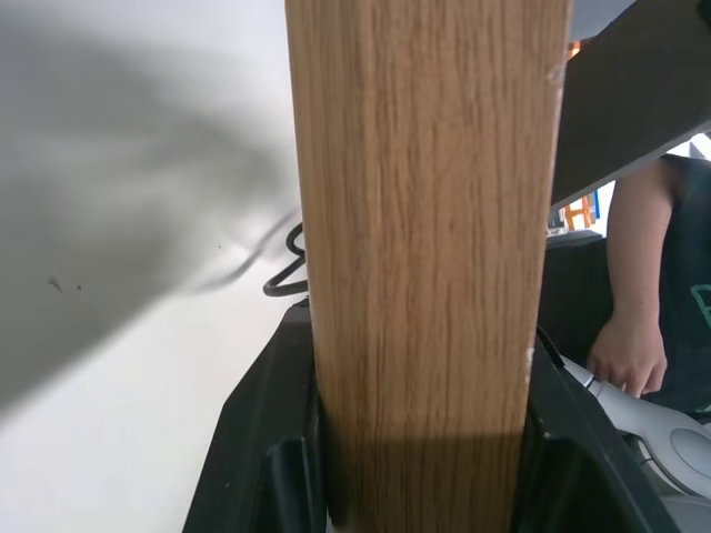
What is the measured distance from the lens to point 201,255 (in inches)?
10.00

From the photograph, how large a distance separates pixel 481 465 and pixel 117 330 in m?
0.175

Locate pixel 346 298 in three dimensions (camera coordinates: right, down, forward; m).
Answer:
(-0.001, 0.004, 0.059)

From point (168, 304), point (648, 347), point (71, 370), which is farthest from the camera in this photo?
point (648, 347)

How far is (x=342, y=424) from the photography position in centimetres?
6.4

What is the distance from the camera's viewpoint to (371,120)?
0.185 feet

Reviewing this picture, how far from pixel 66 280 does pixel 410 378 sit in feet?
0.533

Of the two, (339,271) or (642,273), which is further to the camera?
(642,273)

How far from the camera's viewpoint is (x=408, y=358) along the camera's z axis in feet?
0.198

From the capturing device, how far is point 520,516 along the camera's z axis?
0.066m

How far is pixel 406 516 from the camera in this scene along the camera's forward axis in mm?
66

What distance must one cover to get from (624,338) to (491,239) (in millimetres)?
771

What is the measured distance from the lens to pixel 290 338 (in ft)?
0.252

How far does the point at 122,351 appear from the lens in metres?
0.190

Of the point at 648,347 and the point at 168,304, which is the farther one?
the point at 648,347

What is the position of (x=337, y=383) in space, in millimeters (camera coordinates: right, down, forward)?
(-3, 17, 63)

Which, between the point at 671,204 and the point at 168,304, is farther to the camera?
the point at 671,204

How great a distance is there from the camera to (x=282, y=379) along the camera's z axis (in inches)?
2.71

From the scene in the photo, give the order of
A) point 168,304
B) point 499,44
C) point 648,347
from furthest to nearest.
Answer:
point 648,347 > point 168,304 > point 499,44

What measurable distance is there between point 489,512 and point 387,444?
20 mm

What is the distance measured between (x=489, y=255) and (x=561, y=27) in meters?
0.030

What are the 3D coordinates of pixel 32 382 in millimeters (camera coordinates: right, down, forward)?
(-112, 40, 151)

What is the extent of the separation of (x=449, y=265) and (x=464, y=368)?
1.5 cm
